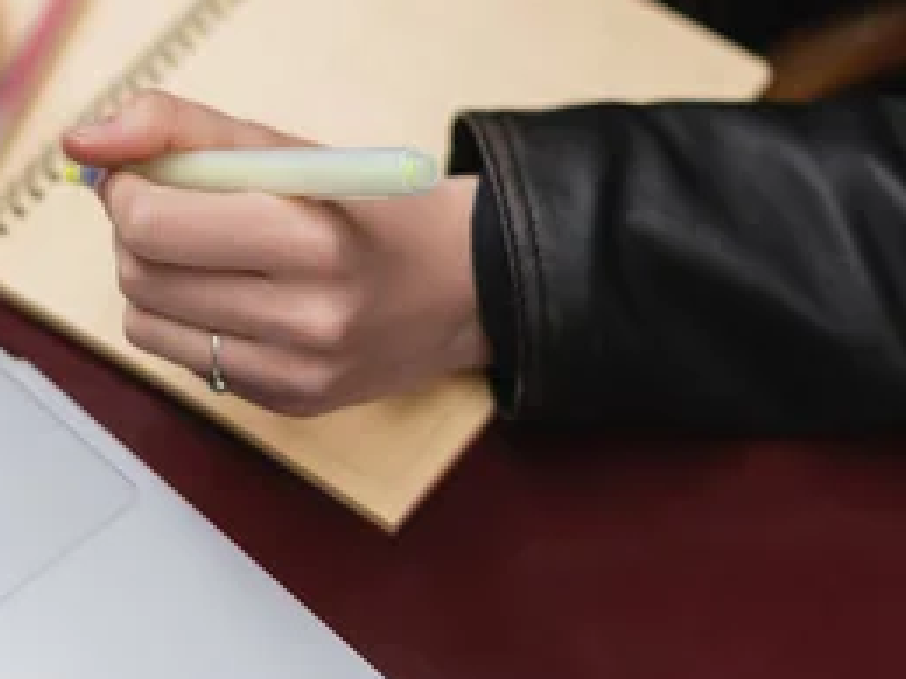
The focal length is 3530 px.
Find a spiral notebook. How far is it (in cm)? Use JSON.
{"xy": [239, 40], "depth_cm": 100.1}
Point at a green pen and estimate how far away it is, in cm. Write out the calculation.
Location: (285, 169)
Endpoints: (64, 169), (439, 173)
Size in pixels = √((439 − 64)² + (173 − 169)²) = 375 px
Actual size ≈ 9.3 cm
Distance = focal length × actual size ÷ size in pixels = 3530 × 9.3 ÷ 375 = 87.5 cm
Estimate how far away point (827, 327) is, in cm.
92.5
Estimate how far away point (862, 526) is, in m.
0.919
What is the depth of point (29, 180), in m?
0.967
